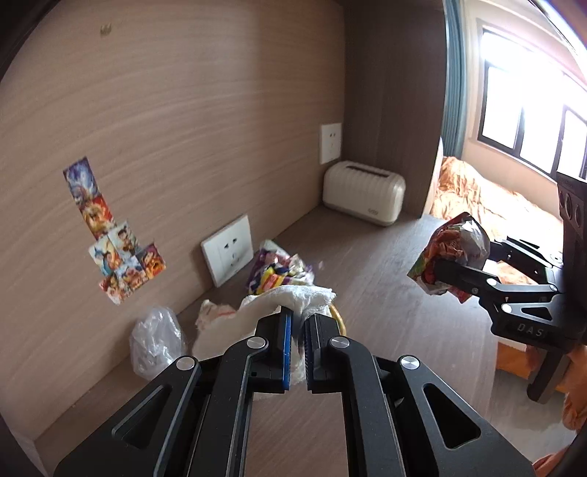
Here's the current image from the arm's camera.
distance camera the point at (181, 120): The depth is 19.2 cm.
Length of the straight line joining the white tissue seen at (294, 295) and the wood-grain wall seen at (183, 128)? approx 21.1 cm
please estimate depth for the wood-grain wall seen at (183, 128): About 19.9 cm.
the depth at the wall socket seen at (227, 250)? 31.7 cm.
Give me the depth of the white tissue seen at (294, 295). 11.0 cm.
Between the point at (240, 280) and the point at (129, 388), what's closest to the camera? The point at (129, 388) is closer.
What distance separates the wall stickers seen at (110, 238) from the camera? The wall stickers seen at (110, 238) sit about 17.4 cm away.
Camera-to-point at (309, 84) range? The point at (309, 84) sits about 32.4 cm away.
